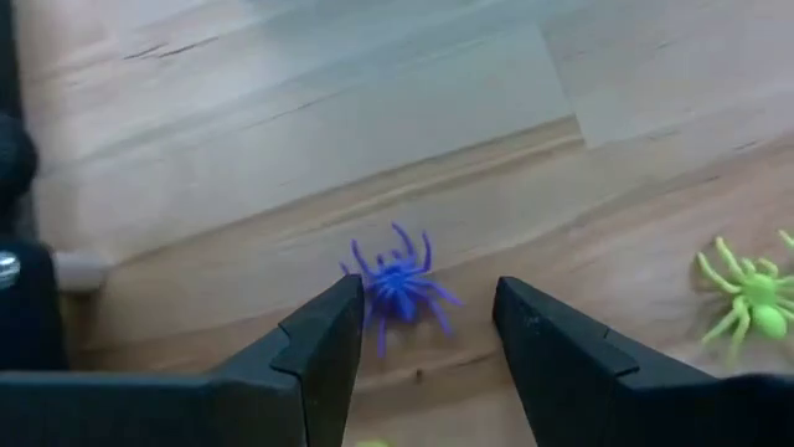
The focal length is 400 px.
Would you say the yellow-green spider near (751, 298) is left or right of the gripper?
Answer: Right
Report the depth value at the yellow-green spider near (751, 298). Use centimeters.
Answer: 10.1cm
Please state the horizontal and vertical adjustment that aligns the gripper's axis with the purple spider near (400, 286). Use centimeters.
Answer: 1.0cm left, 0.1cm up
Depth reading at the purple spider near (400, 286)? Use centimeters.
Answer: 11.3cm
